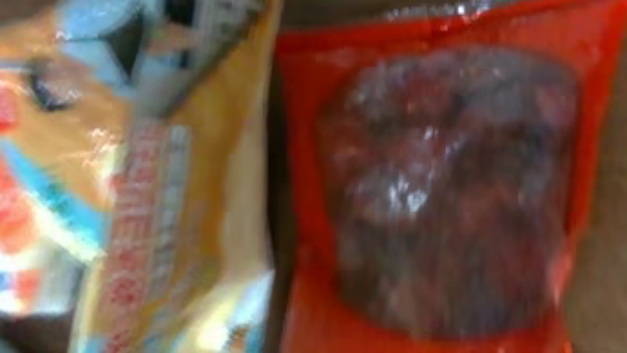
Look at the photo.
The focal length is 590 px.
Tell me the distance between the spot at pixel (501,263) and the spot at pixel (363,116). Measure in inches. Answer in JSON. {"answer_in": 2}
Could you tell me how far apart the spot at pixel (17,89) and the spot at pixel (524,176) really are? Measure in inches. Answer in JSON. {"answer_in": 6}
Estimate depth: the spot at pixel (17,89). Measure in inches. Answer in JSON. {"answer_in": 8}
Estimate the distance between the camera and the spot at pixel (501,263). Measure in inches. Answer in JSON. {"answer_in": 6}
